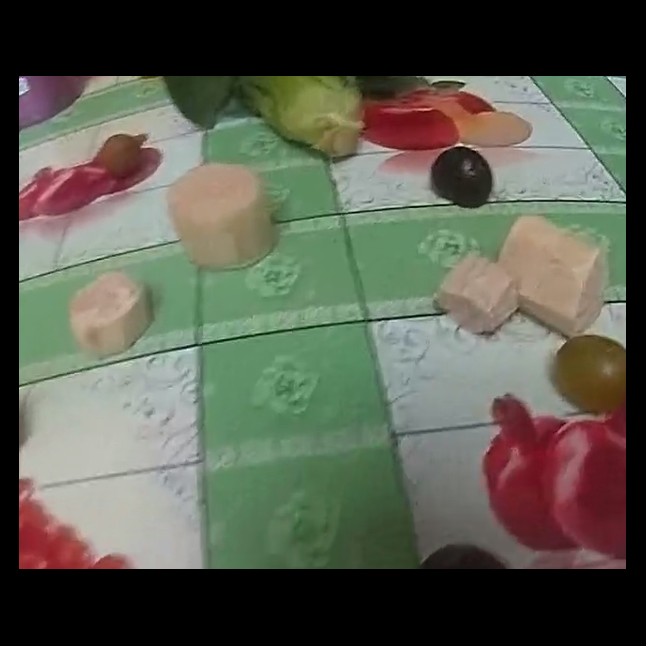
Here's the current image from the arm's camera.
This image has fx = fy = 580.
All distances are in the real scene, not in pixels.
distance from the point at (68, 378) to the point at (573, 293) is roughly 0.18 m
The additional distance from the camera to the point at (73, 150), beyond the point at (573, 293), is 0.14 m.
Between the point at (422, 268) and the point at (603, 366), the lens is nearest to the point at (603, 366).
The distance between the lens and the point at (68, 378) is 0.20 m.
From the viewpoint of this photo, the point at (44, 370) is 0.20 m away.
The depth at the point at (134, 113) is 0.33 m.
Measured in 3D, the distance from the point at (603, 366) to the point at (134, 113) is 0.30 m.
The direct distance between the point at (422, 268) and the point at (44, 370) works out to 0.15 m.
